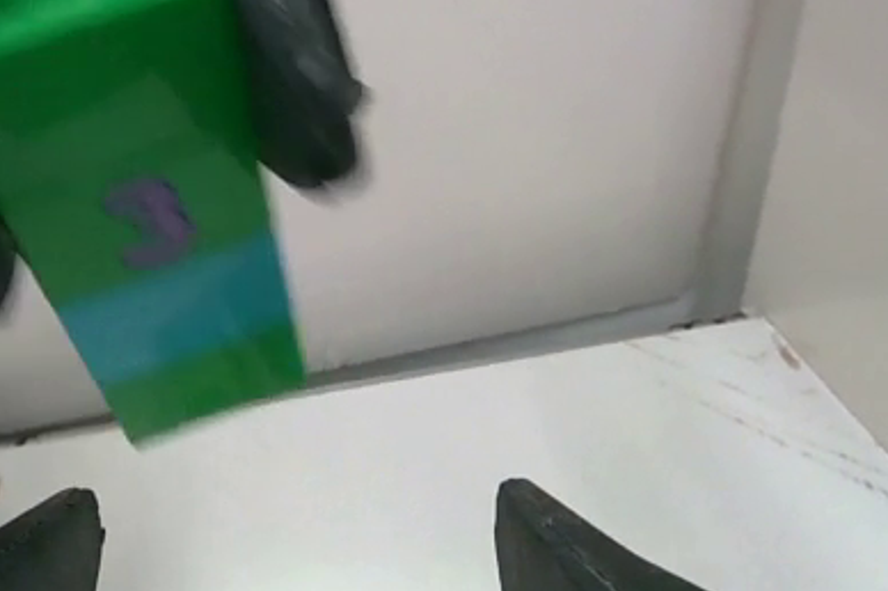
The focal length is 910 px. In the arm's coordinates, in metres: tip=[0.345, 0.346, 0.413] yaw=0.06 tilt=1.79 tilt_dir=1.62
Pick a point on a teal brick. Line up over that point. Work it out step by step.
Teal brick: pixel (193, 347)
Spot straight below the gripper: (298, 503)
Offset right in the image: about -0.012 m
Offset up in the image: about -0.003 m
Image right, in the arm's axes = (cos(yaw), sin(yaw)) = (cos(0.06), sin(0.06)) = (0.998, 0.060)
Image up, in the arm's axes = (-sin(yaw), cos(yaw)) = (-0.060, 0.998)
Move = offset right * image right + offset up * image up = -0.012 * (0.998, 0.060) + (-0.003) * (-0.060, 0.998) = (-0.012, -0.004) m
Goal = tip + move = (0.345, 0.346) + (-0.012, -0.004) = (0.333, 0.342) m
Distance to move = sqrt((-0.012)^2 + (-0.004)^2) = 0.013 m
Lined up already (within 0.02 m)? 0.013 < 0.02, so yes
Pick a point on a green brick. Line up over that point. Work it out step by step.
Green brick: pixel (62, 49)
Spot straight below the gripper: (298, 503)
Offset right in the image: about -0.017 m
Offset up in the image: about -0.016 m (measured in the arm's xy plane; from this camera angle, the point appears above the landing spot)
Image right, in the arm's axes = (cos(yaw), sin(yaw)) = (cos(0.06), sin(0.06)) = (0.998, 0.060)
Image up, in the arm's axes = (-sin(yaw), cos(yaw)) = (-0.060, 0.998)
Move = offset right * image right + offset up * image up = -0.017 * (0.998, 0.060) + (-0.016) * (-0.060, 0.998) = (-0.016, -0.017) m
Goal = tip + move = (0.345, 0.346) + (-0.016, -0.017) = (0.329, 0.329) m
Distance to move = sqrt((-0.016)^2 + (-0.017)^2) = 0.023 m
Lined up already (within 0.02 m)? 0.023 >= 0.02, so no
